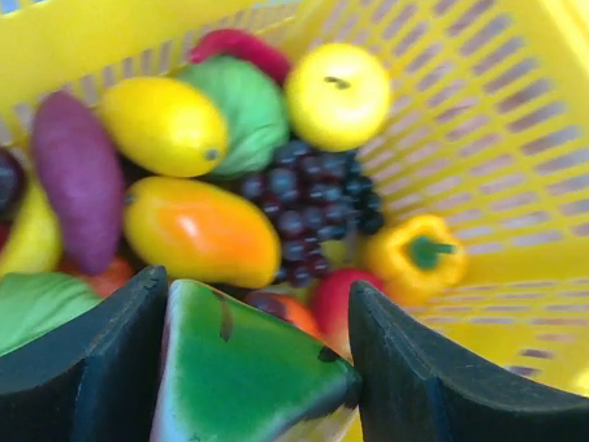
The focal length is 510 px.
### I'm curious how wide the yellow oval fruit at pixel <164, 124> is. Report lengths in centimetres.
5.9

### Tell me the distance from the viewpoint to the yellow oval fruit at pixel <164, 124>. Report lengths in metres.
0.305

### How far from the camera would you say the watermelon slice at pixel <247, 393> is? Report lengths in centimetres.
9.9

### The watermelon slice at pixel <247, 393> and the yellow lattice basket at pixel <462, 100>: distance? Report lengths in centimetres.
31.6

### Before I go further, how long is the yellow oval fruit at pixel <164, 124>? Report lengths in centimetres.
8.7

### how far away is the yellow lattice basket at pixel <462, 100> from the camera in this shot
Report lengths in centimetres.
35.4

